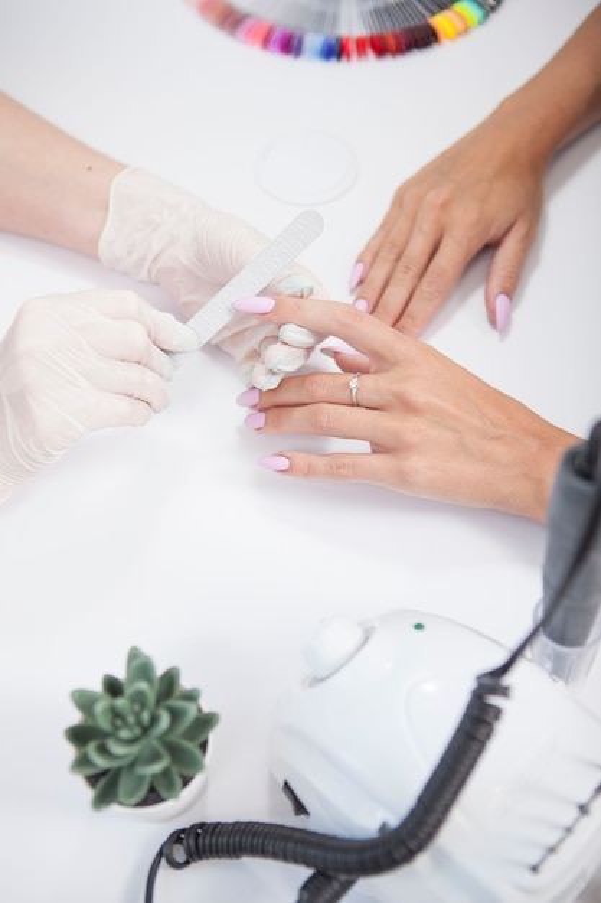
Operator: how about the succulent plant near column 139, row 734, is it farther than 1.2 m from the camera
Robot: no
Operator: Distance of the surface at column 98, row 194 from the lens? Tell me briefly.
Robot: Estimated at 0.806 m.
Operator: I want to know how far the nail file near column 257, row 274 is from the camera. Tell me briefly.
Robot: Around 0.721 m.
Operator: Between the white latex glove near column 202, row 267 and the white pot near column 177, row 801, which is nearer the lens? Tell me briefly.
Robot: The white pot, by the look of it.
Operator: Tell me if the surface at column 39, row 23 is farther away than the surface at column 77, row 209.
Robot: yes
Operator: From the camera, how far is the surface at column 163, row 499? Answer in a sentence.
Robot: I'd say 0.731 m.
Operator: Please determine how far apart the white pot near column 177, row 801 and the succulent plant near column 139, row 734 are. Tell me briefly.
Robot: Roughly 0.061 m.
